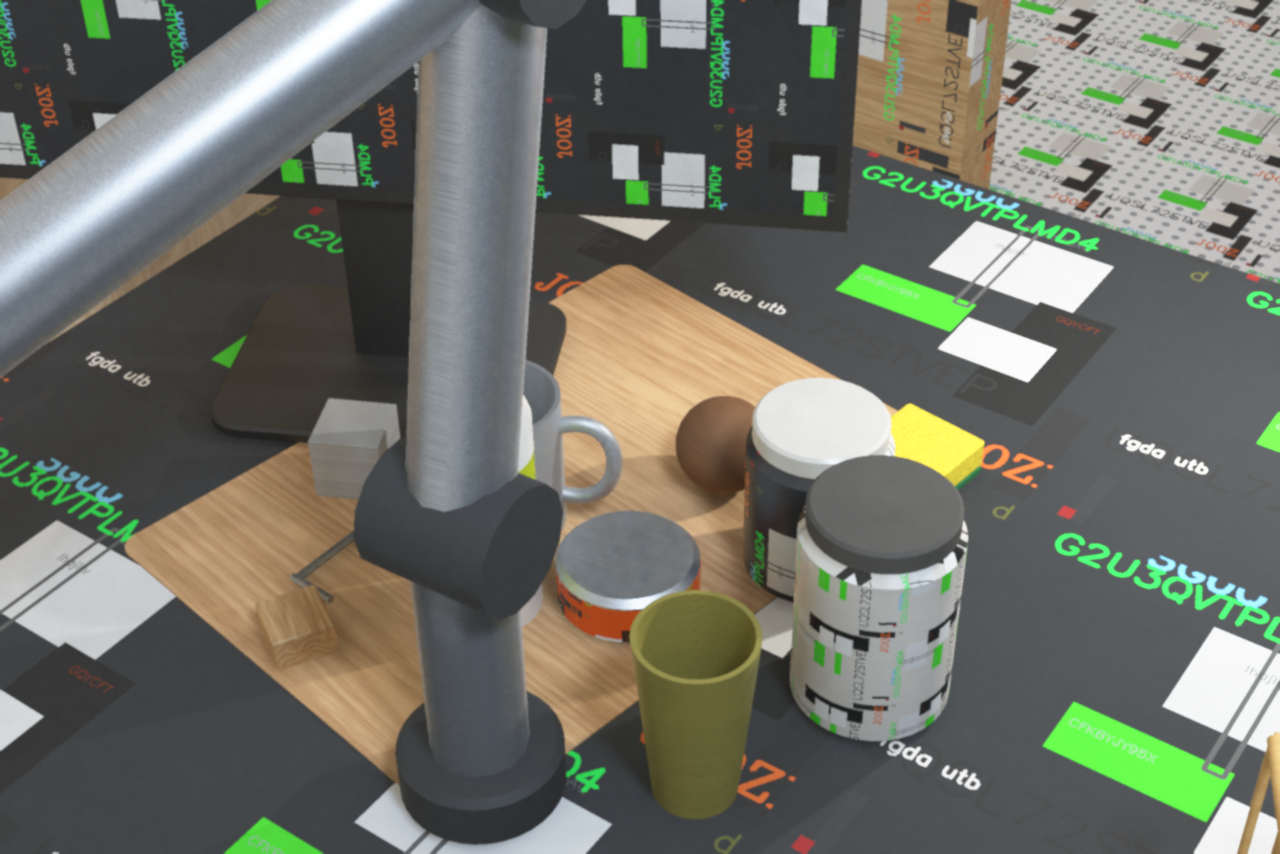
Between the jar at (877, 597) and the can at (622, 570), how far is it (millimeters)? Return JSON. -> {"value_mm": 185}
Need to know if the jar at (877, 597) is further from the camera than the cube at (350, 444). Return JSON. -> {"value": false}
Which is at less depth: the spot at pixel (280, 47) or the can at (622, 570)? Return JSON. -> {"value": "spot at pixel (280, 47)"}
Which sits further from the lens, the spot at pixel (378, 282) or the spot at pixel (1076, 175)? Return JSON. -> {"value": "spot at pixel (1076, 175)"}
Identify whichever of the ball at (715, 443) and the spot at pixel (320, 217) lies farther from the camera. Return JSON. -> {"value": "spot at pixel (320, 217)"}
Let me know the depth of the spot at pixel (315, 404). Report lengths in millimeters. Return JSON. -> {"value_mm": 1263}
